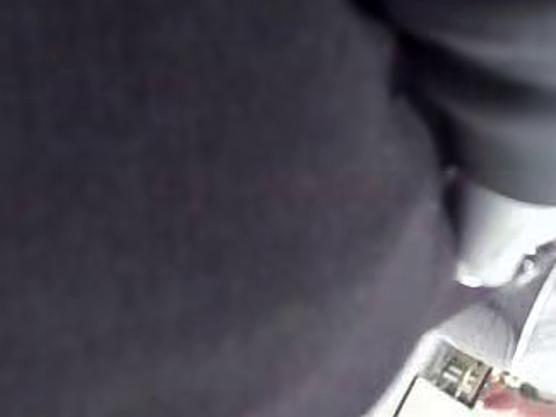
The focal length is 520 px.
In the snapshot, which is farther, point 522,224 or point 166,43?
point 522,224

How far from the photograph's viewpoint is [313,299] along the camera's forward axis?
0.226 ft

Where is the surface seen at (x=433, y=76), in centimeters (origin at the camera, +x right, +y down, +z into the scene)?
(2.0, -1.7, 6.4)

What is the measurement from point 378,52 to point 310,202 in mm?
21

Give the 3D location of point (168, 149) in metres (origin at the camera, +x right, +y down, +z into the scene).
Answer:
(-0.012, -0.007, 0.059)

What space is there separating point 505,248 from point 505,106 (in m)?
0.031

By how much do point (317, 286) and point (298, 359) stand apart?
0.041 feet

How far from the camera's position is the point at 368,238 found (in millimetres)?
69

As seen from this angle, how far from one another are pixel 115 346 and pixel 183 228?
0.071 ft

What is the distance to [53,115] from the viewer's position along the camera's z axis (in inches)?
2.24

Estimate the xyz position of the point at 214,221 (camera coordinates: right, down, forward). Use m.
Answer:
(-0.007, 0.001, 0.061)

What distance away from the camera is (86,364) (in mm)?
71

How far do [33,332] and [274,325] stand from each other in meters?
0.031

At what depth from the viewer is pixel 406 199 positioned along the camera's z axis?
7.2 cm

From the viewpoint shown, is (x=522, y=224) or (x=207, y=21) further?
(x=522, y=224)

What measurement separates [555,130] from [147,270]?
54mm

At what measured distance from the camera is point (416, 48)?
64 mm

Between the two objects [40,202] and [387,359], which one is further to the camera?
[387,359]

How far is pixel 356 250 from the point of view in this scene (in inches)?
2.71

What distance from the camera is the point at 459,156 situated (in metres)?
0.074

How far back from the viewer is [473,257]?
0.089m
